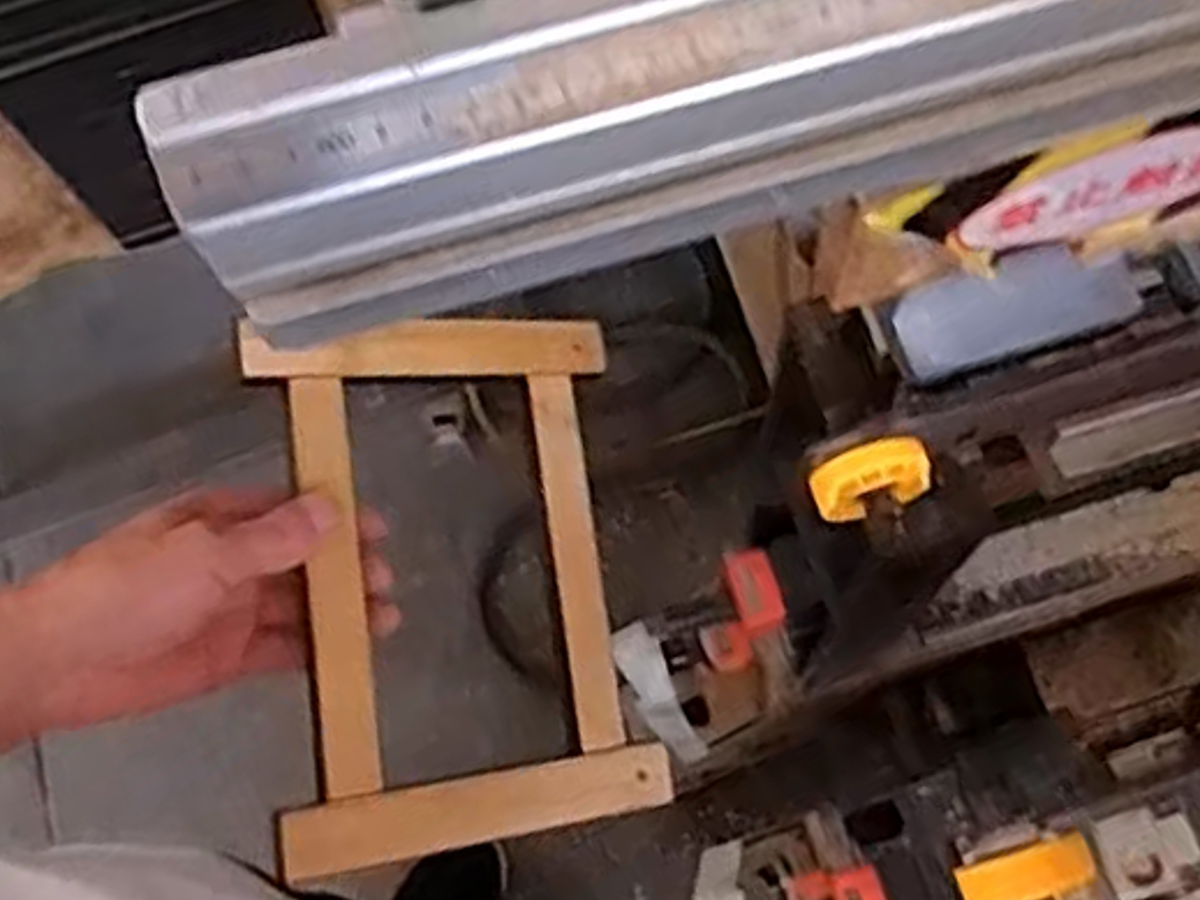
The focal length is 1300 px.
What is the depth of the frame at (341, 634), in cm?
59.3
